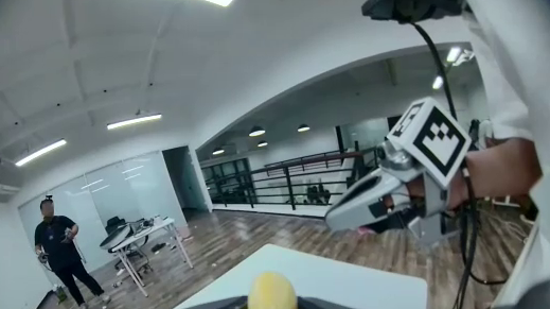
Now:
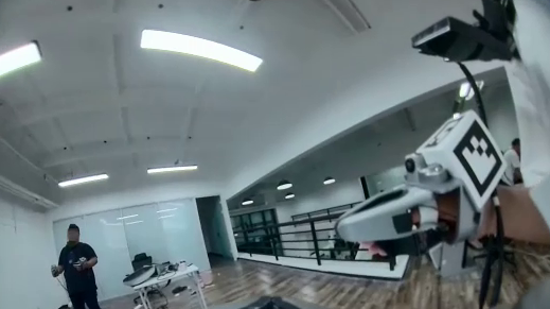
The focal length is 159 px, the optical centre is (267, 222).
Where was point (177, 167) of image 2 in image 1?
[139, 118]
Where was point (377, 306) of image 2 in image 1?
[349, 244]
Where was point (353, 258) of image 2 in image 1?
[326, 202]
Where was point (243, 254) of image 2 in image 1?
[217, 205]
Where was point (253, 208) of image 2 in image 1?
[225, 158]
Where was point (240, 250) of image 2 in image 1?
[214, 201]
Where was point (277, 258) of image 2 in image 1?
[252, 206]
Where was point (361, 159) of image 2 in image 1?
[337, 108]
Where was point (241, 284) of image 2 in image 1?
[218, 233]
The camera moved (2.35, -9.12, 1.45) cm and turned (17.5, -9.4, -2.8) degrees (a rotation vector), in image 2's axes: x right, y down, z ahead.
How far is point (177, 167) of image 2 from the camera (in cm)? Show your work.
Same point in image 1: (139, 118)
Lens distortion: too large to triangulate
Estimated depth ≈ 338.7 cm
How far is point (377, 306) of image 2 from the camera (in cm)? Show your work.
Same point in image 1: (349, 244)
Lens distortion: too large to triangulate
Estimated depth ≈ 137.4 cm
